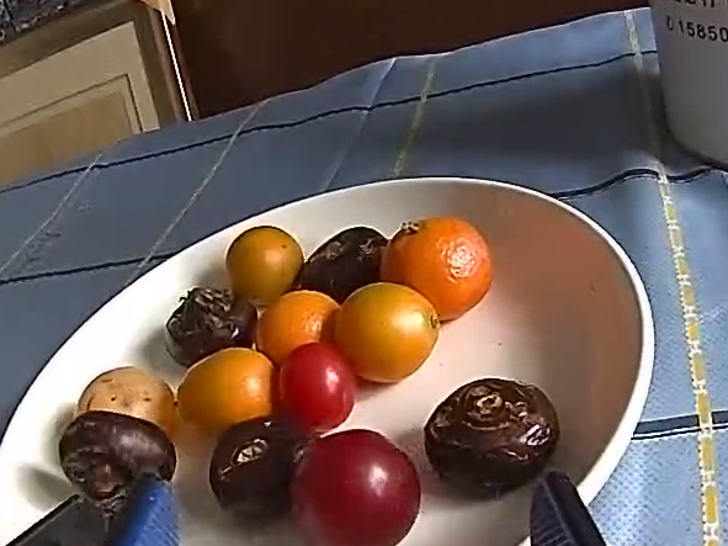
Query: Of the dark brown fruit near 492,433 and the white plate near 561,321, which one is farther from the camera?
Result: white plate
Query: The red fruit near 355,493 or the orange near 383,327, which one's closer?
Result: red fruit
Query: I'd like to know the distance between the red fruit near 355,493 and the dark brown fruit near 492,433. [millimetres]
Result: 45
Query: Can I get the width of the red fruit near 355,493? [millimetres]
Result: 37
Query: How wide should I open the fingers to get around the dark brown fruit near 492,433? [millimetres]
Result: 42
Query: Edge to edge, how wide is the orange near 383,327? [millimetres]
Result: 36
